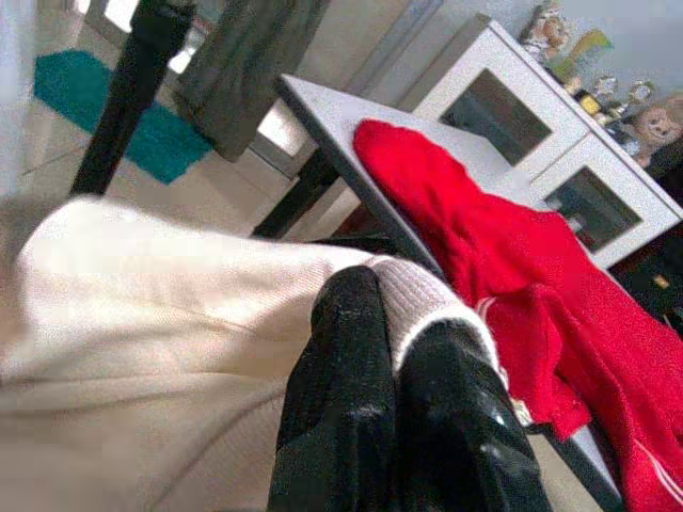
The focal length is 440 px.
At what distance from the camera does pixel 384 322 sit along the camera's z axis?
0.235 feet

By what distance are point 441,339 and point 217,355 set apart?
6.4 centimetres

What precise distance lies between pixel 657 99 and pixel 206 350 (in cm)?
163.1

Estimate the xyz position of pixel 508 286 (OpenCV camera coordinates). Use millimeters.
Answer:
(161, 30, 426)

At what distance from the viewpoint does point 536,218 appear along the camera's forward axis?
2.261 feet

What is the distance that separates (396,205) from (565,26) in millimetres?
1227

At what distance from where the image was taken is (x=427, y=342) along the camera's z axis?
66 millimetres

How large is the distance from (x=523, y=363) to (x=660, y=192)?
43.66 inches

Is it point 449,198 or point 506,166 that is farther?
point 506,166

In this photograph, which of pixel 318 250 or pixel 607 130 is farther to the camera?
pixel 607 130

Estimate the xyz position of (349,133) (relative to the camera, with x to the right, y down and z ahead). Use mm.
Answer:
(3, -120, 421)

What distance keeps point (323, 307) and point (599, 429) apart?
0.37 meters

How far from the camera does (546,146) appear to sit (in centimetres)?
111.2

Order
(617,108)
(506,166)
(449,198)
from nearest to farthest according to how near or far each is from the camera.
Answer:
1. (449,198)
2. (506,166)
3. (617,108)

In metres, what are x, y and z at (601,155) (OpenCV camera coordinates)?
(0.658, -0.262, 1.101)

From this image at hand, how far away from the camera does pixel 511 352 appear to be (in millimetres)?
309

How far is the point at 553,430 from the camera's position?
1.030 ft

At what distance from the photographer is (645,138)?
4.311 ft

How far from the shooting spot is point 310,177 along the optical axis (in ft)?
1.55

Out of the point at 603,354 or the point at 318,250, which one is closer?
the point at 318,250

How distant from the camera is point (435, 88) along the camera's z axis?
107.5 centimetres

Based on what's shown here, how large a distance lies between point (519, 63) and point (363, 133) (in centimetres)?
80.2

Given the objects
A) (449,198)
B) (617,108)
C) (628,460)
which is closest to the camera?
(628,460)
